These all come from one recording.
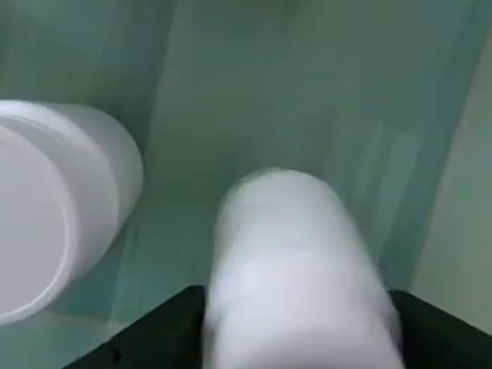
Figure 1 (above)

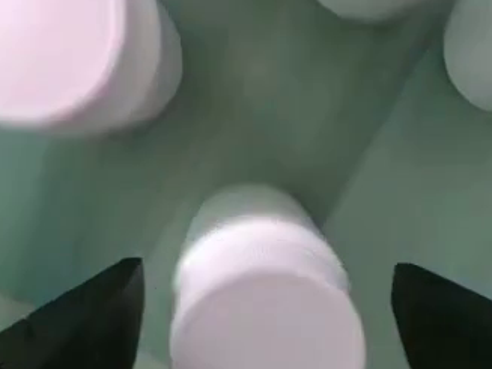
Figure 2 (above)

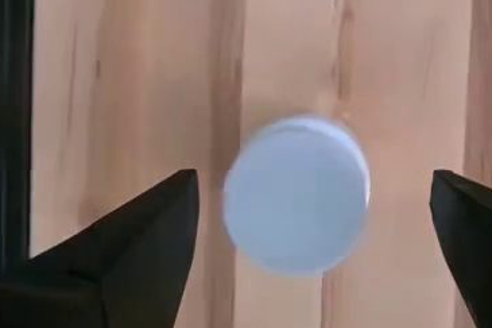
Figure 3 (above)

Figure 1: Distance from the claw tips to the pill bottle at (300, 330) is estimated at three centimetres.
